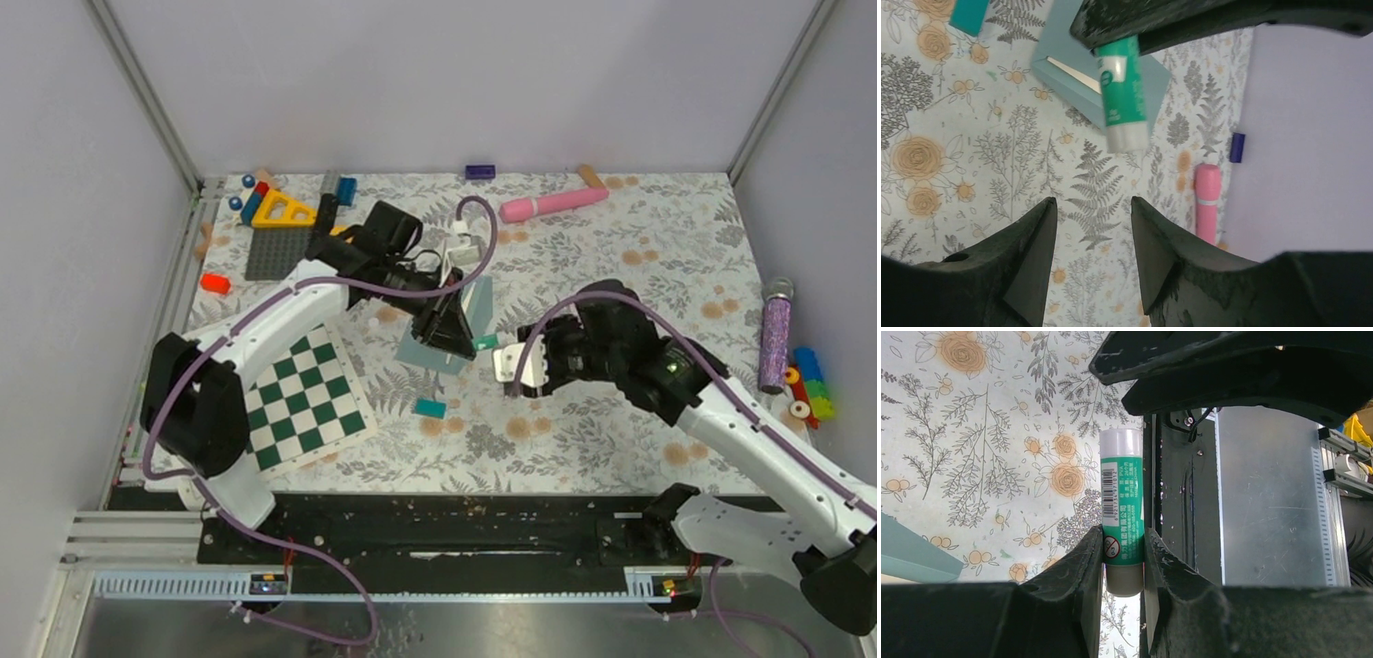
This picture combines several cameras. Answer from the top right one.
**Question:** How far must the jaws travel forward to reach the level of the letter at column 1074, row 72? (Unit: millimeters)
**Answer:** 236 mm

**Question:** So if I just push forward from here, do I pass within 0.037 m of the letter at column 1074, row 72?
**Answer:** no

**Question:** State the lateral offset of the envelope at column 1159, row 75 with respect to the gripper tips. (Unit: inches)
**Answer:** 3.9 in to the right

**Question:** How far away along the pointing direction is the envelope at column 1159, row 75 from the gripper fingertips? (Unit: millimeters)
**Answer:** 318 mm

